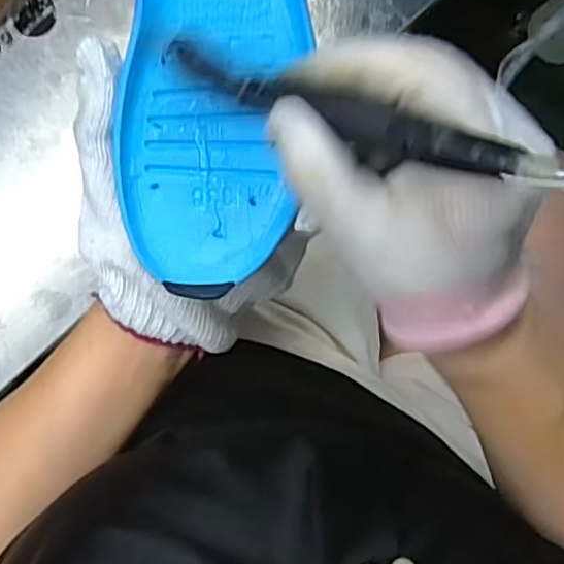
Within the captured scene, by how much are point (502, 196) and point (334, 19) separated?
1.162 feet

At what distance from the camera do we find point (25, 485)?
297mm

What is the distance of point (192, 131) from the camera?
276 mm

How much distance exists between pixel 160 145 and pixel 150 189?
0.02 meters

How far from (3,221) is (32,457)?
22.7 centimetres

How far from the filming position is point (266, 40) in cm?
27.0

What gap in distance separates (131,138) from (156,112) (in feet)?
0.05

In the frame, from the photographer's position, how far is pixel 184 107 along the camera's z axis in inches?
10.75

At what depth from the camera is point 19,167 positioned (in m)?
0.46

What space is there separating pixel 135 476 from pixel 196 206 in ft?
0.42

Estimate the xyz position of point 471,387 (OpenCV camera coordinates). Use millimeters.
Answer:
(77, 43, 273)

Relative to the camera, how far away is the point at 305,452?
281mm

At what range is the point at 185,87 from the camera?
0.889 ft

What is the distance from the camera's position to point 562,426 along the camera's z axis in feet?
0.92

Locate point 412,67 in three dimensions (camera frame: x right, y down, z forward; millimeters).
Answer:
(38, -64, 191)

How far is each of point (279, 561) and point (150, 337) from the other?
0.12 m

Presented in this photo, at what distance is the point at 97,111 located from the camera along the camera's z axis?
272mm

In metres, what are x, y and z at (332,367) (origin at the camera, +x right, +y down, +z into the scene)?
(0.033, 0.059, 0.447)
